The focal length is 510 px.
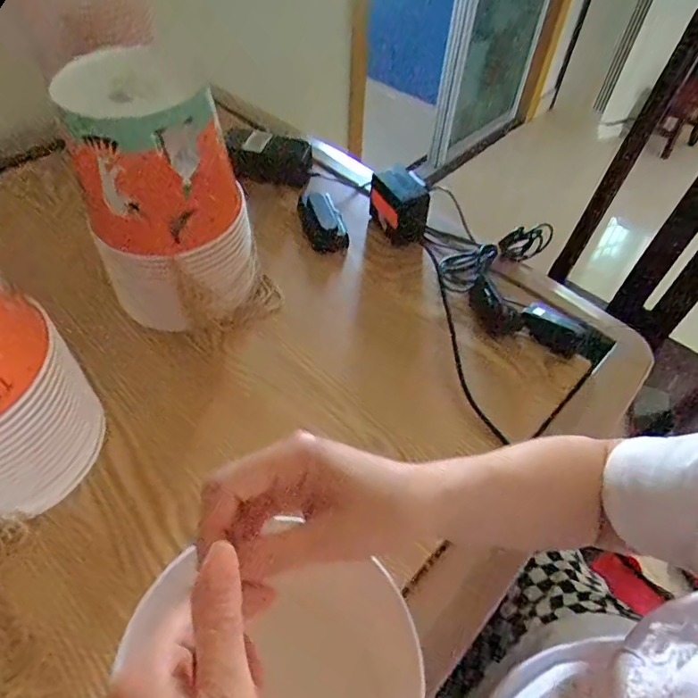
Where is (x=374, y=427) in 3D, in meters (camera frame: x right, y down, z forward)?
(0.026, 0.080, 0.520)

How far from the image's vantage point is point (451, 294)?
0.621 meters

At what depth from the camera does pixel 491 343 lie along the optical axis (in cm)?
59.0

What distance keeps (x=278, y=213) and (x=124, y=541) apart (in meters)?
0.449

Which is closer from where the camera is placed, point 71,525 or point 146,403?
point 71,525

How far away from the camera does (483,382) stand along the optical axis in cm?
56.1

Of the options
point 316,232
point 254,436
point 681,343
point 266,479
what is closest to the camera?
point 266,479

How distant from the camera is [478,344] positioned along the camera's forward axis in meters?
0.585

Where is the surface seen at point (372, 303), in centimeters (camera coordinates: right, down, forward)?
(3.0, -5.7, 64.5)

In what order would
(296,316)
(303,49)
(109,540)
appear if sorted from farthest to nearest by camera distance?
(303,49) → (296,316) → (109,540)

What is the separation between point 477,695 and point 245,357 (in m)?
0.418

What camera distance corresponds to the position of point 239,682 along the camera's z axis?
18.0 centimetres

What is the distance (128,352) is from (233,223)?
183 mm

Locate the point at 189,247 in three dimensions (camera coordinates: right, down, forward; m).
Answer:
(-0.157, -0.100, 0.500)

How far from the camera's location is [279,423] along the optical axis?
509mm

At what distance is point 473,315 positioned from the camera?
613 millimetres

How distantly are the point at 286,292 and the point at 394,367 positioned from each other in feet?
0.553

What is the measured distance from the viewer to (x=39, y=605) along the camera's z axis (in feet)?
1.311

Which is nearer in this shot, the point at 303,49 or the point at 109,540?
the point at 109,540

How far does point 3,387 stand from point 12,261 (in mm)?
277

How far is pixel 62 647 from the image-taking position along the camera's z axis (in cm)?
38.6

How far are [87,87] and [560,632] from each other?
2.250 feet

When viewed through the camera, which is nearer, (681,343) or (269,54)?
(681,343)
